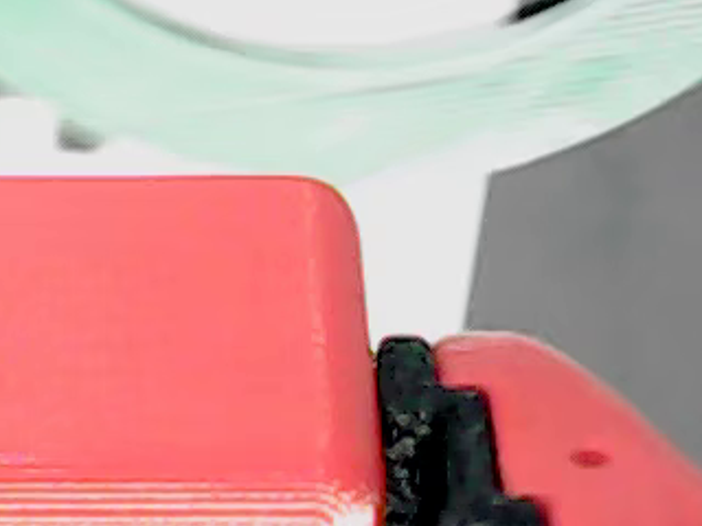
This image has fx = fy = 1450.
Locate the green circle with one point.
[336, 88]
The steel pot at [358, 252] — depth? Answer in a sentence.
No steel pot in view, so I can't say.
